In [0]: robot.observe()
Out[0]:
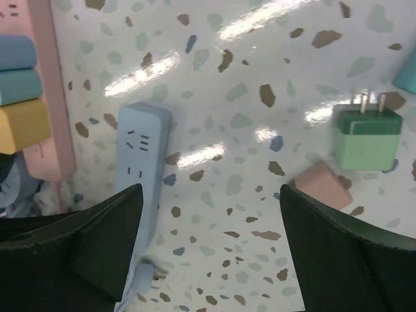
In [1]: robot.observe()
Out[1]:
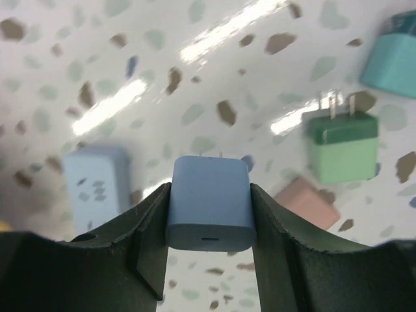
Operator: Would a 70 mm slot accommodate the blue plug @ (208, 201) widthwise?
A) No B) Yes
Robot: B)
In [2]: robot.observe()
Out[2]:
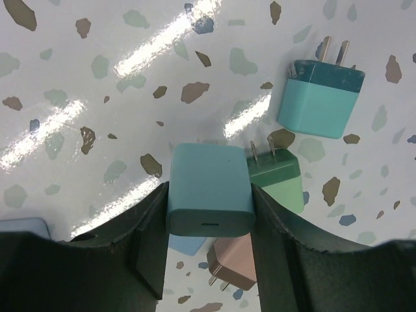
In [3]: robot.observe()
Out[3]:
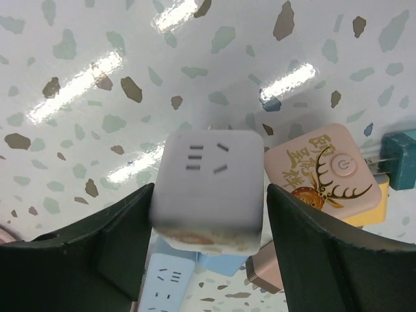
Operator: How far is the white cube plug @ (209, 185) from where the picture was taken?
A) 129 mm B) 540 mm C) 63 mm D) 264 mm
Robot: A)
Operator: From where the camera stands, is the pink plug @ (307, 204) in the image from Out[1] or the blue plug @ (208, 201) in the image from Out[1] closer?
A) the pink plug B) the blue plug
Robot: B)
